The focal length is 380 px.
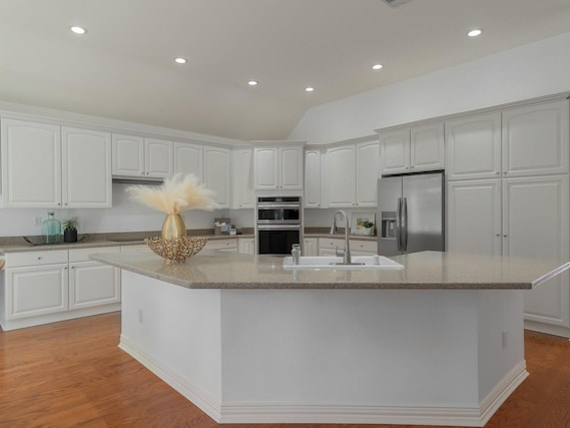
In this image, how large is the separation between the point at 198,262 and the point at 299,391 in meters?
1.07

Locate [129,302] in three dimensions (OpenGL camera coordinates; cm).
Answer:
(-131, -75, -320)

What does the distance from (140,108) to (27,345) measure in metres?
3.08

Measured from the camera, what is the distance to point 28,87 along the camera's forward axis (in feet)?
13.8

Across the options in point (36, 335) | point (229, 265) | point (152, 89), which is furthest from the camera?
point (152, 89)

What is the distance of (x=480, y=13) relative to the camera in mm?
3311

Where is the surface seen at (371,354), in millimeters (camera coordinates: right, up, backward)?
(482, -783, -2104)

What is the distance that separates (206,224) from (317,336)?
4.30m

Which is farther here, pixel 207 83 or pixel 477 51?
pixel 207 83

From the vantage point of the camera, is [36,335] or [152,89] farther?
[152,89]

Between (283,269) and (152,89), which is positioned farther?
(152,89)

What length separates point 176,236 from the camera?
255 centimetres

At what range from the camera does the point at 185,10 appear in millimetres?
3150

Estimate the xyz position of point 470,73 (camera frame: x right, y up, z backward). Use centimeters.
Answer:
(218, 165, -443)

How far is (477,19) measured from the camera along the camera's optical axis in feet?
11.2

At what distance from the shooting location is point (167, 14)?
3.20 metres

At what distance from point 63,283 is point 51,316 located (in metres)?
0.39

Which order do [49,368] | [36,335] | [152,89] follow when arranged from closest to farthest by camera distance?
[49,368], [36,335], [152,89]

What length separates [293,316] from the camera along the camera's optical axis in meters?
2.14

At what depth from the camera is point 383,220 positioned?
475 centimetres

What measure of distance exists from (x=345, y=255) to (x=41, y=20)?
128 inches

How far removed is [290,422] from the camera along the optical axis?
2.10m

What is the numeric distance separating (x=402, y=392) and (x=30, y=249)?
3859 millimetres
